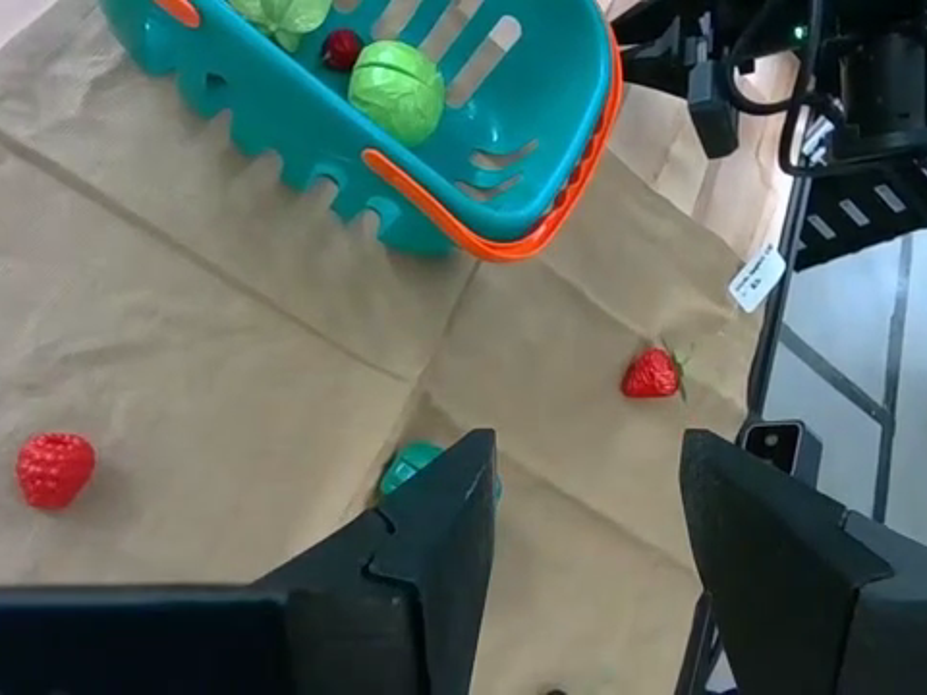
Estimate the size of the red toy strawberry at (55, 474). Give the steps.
True size: about 2.7 cm
Endpoints: (55, 433), (55, 508)
Size in the image = 508 - 433 = 75 px
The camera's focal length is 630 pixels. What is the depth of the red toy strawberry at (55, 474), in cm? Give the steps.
Depth = focal length * true size / size in the image = 630 * 2.7 / 75 = 22.7 cm
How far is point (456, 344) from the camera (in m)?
0.340
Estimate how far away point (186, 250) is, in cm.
27.7
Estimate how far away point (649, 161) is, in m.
0.464
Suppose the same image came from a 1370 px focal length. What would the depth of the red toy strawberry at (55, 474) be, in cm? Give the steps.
Depth = focal length * true size / size in the image = 1370 * 2.7 / 75 = 49.3 cm
